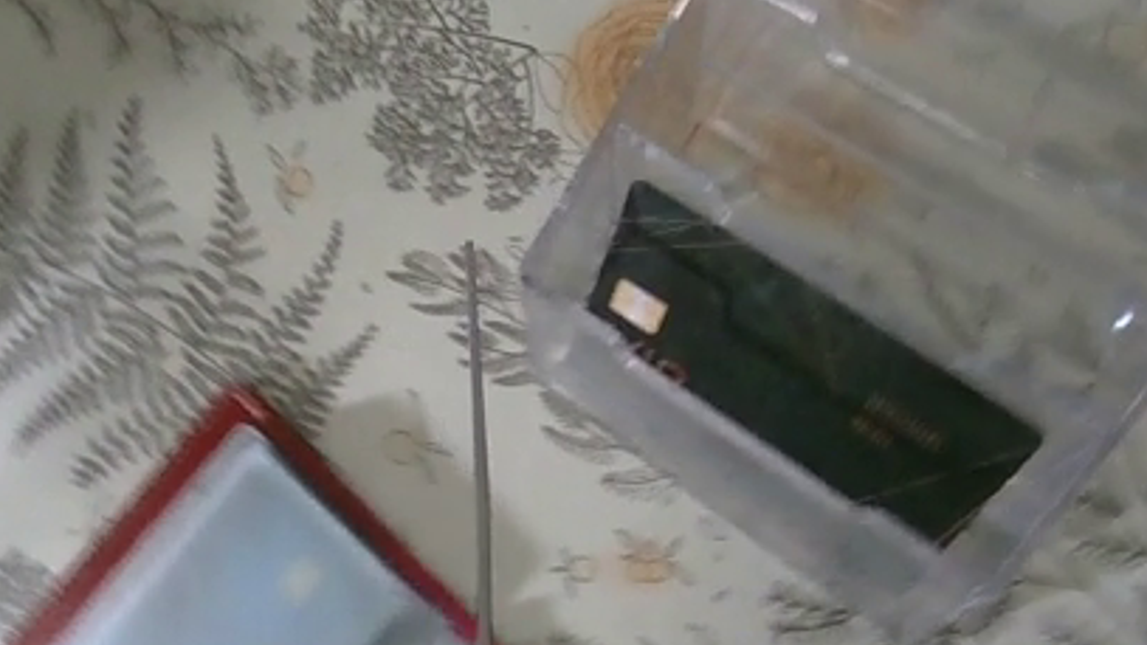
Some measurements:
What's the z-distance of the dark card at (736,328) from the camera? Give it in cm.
20.9

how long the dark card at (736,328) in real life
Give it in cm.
8.4

